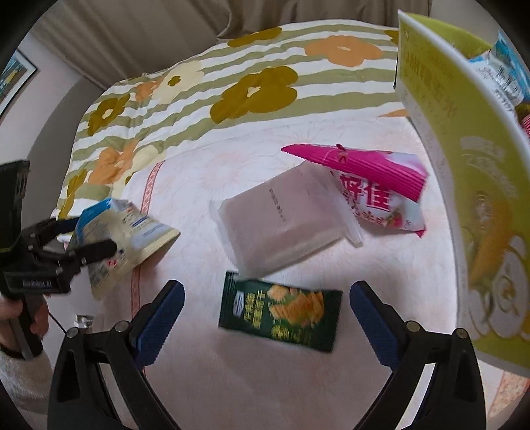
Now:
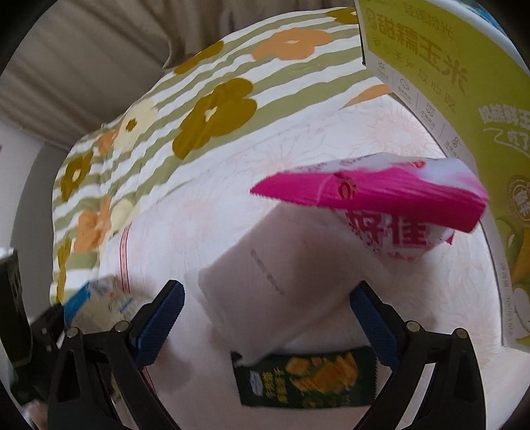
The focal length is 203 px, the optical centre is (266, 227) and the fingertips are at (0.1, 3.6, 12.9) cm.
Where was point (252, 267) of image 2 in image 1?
[267, 201]
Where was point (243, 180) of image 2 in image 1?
[274, 146]
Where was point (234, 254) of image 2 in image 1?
[256, 190]
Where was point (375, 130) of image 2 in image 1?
[383, 140]
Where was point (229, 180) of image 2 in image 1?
[263, 144]
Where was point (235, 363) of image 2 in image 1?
[227, 280]
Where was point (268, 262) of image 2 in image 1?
[280, 199]
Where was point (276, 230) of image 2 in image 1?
[291, 179]
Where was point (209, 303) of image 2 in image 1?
[224, 225]
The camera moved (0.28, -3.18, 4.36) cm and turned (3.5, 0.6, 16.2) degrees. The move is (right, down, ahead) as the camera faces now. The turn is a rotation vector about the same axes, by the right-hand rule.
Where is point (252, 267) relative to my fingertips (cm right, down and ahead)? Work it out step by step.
Same point in image 1: (267, 201)
Lens distortion: small
With the camera's turn undone = (267, 201) rotated by (-3.5, -0.6, -16.2) degrees = (259, 214)
Parallax in y = 214 - 267 = -53 px
Pixels from centre = 214 - 227 = -13 px
Depth = (focal length * move down - pixels from centre * move ahead) / parallax = (203 * (-3.18) - (-13) * 4.36) / (-53) = (-645.54 - (-56.68)) / (-53) = -588.86 / (-53) = 11.1 cm
Right of the camera = (x - centre x) * depth / focal length = (252 - 266) * 11.1 / 203 = -0.8 cm
Down from the camera = (y - centre y) * depth / focal length = (267 - 227) * 11.1 / 203 = 2.2 cm
From the fingertips = (right, down, depth) - fingertips = (-0.8, 2.2, 11.1) - (0.1, 3.6, 12.9) = (-0.9, -1.4, -1.8) cm
Is that point where the fingertips would close? no
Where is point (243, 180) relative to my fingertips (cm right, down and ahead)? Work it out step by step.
Same point in image 1: (274, 146)
Lens distortion: too large to triangulate
Estimated depth: about 16.7 cm
Right of the camera = (x - centre x) * depth / focal length = (243 - 266) * 16.7 / 203 = -1.9 cm
Down from the camera = (y - centre y) * depth / focal length = (180 - 227) * 16.7 / 203 = -3.9 cm
From the fingertips = (right, down, depth) - fingertips = (-1.9, -3.9, 16.7) - (0.1, 3.6, 12.9) = (-2.0, -7.5, 3.8) cm
Is that point where the fingertips would close? no
